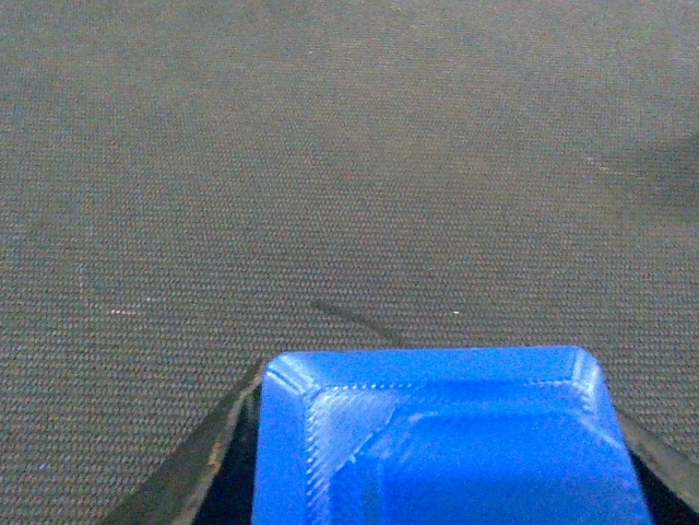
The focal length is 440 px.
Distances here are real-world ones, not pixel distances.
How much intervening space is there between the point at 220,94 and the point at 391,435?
182 millimetres

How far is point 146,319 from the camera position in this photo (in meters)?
0.134

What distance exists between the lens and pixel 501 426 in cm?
6.1

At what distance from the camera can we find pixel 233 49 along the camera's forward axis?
8.46 inches

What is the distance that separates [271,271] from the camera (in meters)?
0.145

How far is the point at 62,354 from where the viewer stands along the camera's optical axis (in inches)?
4.99

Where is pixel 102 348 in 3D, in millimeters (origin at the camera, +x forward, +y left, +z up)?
(128, 75, -22)

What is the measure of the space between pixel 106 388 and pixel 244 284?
48 mm

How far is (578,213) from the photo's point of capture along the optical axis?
163 mm

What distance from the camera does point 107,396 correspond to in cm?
12.0

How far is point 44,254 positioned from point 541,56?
0.236 metres

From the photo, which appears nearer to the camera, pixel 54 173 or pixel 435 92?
pixel 54 173

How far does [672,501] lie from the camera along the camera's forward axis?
63mm

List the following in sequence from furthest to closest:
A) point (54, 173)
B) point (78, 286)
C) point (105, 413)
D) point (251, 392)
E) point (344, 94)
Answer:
point (344, 94), point (54, 173), point (78, 286), point (105, 413), point (251, 392)

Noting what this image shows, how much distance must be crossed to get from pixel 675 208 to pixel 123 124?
222 mm

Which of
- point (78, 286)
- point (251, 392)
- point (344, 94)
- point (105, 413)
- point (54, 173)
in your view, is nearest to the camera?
point (251, 392)

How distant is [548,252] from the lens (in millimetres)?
152

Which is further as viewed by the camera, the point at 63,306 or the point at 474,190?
the point at 474,190

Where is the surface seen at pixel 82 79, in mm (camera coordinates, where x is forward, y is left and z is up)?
(198, 124, 88)

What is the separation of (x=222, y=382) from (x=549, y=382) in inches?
3.47

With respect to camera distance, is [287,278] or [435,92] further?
[435,92]

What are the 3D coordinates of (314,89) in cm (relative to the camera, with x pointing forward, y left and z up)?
(20.0, 2.0, 8.4)
